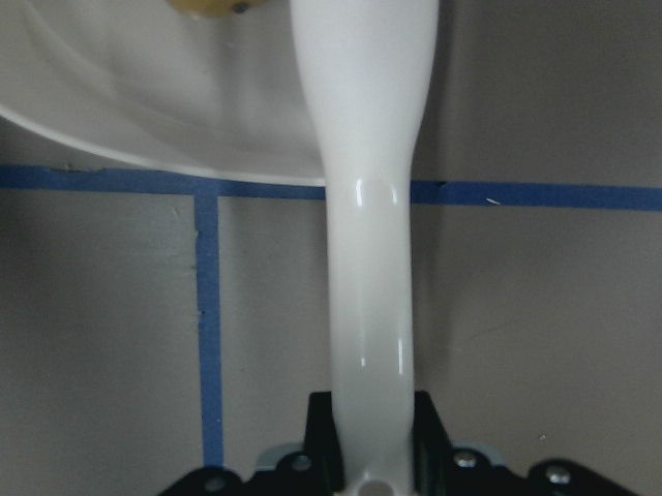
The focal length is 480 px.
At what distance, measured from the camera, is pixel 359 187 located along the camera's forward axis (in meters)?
0.13

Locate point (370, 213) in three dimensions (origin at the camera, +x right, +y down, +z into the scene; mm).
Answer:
(10, -10, 127)

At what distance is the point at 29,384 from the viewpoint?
0.23 meters

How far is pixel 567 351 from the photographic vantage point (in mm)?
224

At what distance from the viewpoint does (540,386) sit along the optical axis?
0.751ft

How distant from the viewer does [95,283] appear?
212 mm

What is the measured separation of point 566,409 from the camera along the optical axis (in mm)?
233

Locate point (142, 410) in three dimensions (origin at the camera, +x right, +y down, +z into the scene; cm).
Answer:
(-9.1, 7.7, 23.0)

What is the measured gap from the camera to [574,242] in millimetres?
210

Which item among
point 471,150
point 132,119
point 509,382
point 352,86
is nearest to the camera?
point 352,86

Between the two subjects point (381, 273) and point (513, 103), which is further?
point (513, 103)

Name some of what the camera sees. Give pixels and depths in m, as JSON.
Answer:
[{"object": "white brush", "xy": [367, 257], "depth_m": 0.128}]

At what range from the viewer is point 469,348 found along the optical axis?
0.22 metres

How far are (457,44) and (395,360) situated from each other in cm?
12.8

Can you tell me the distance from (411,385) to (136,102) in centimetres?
14.1

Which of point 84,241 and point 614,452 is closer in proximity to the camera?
point 84,241

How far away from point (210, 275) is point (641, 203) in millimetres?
189

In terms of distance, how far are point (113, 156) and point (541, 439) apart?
229mm
